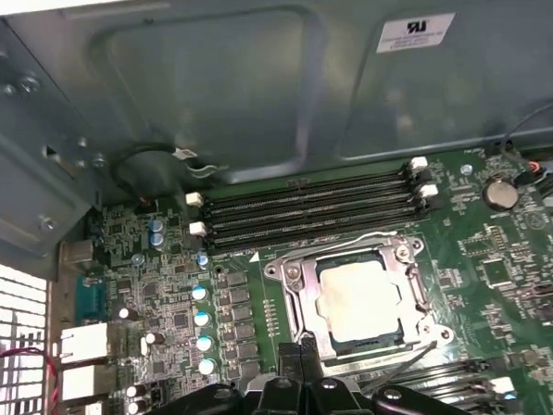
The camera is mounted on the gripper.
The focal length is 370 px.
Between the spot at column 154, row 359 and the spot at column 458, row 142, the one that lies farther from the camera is the spot at column 458, row 142.
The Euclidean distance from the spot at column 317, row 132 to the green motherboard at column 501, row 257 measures six inches.
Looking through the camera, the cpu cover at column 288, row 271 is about nine inches away.
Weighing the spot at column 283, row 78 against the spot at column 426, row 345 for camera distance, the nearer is the spot at column 283, row 78.
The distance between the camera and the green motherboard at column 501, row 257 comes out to nine inches.
